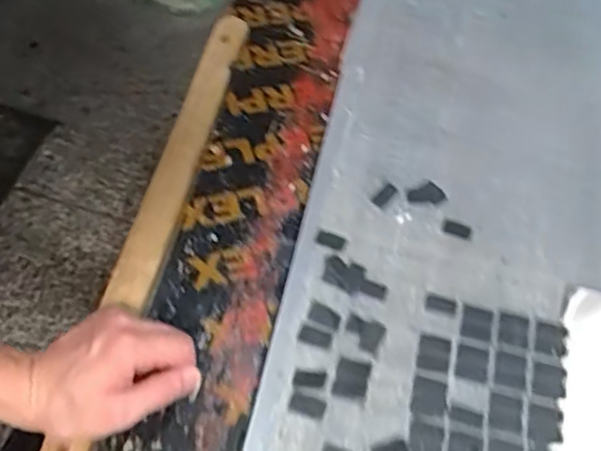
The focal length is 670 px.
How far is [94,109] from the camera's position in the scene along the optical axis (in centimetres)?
187.3

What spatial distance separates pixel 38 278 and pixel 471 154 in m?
1.244

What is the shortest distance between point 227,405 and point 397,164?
0.286 metres

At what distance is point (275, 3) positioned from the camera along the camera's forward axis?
809mm

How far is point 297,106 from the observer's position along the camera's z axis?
73.0 cm

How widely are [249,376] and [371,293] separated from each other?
0.129 metres

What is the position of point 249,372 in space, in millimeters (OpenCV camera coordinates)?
(-44, 126, 578)

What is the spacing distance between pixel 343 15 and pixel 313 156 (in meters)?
0.209

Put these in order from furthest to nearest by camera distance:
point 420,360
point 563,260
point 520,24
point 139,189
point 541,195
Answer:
point 139,189 → point 520,24 → point 541,195 → point 563,260 → point 420,360

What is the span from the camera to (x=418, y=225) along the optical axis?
640 millimetres

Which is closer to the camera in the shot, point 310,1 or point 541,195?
point 541,195

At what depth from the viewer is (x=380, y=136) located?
0.688 meters

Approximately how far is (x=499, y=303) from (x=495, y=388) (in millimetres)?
82

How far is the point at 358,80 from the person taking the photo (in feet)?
2.392

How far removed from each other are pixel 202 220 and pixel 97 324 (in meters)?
0.181

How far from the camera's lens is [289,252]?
63.2 cm

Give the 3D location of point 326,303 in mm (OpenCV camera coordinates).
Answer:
(23, 68, 586)

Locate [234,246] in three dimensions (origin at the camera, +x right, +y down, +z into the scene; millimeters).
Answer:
(-62, 20, 638)

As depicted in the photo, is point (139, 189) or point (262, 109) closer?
point (262, 109)

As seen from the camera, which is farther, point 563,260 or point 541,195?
point 541,195

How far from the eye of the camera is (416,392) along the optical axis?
55.3 centimetres

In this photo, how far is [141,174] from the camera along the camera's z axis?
173.4 centimetres

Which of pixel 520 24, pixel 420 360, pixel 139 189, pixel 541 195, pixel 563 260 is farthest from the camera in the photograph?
pixel 139 189
